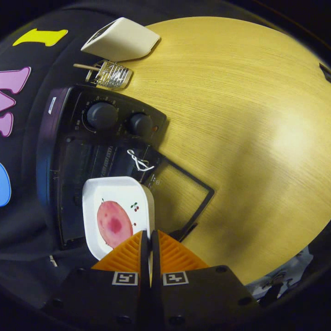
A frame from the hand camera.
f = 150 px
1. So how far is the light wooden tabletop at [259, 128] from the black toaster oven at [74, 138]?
23.0 centimeters
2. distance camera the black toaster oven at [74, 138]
15.8 centimeters
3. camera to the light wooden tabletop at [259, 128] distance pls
15.9 centimeters
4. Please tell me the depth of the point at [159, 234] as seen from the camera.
13.0 centimeters
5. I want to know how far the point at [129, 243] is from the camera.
11.2 centimeters
